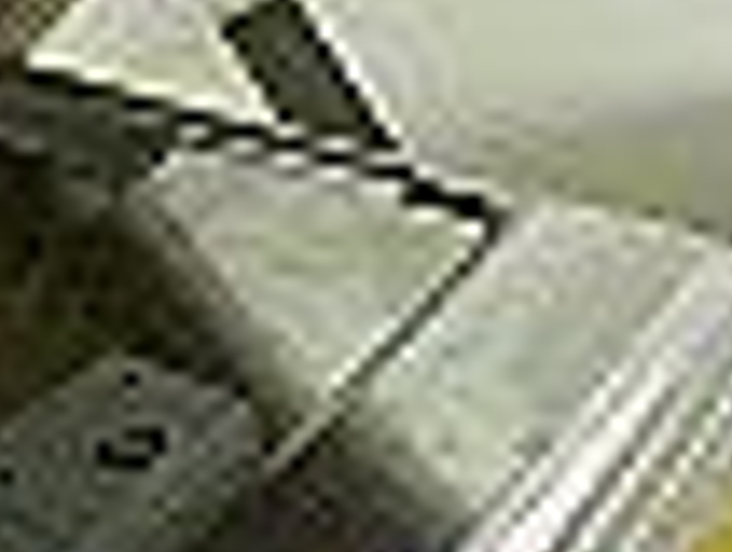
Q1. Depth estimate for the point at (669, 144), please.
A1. 1.161 m

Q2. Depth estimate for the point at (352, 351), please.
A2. 0.527 m

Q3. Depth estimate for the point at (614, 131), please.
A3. 1.187 m

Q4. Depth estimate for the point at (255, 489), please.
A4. 0.429 m

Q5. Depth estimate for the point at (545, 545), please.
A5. 0.418 m

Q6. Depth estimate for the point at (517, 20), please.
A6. 1.192 m

